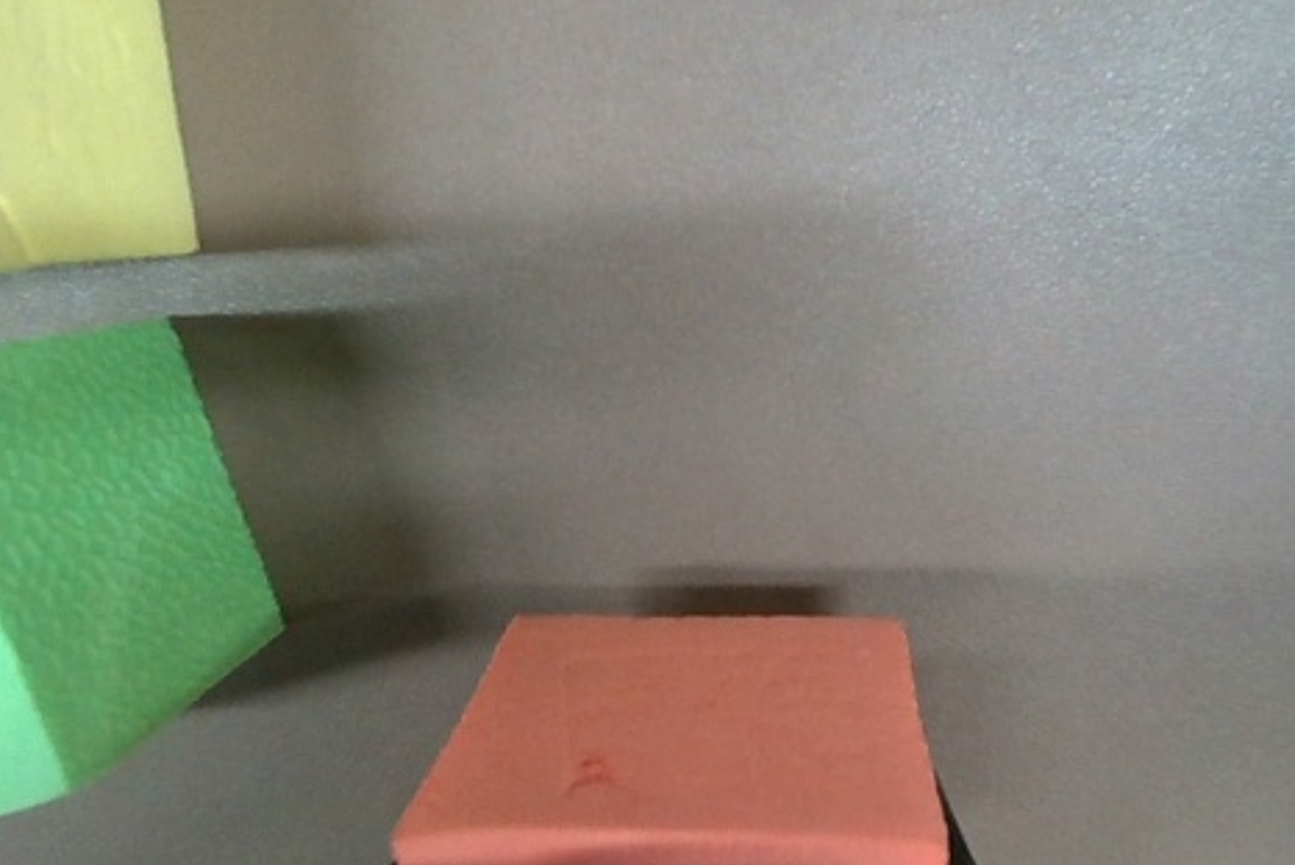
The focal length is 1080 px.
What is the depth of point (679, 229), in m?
0.18
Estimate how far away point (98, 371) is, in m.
0.17
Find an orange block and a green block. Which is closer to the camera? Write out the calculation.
Orange block: at (671, 841), depth ≈ 11.7 cm
Green block: at (68, 566), depth ≈ 14.9 cm
Compare the depths: 11.7 < 14.9
Closer to the camera: orange block
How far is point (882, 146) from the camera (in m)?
0.18
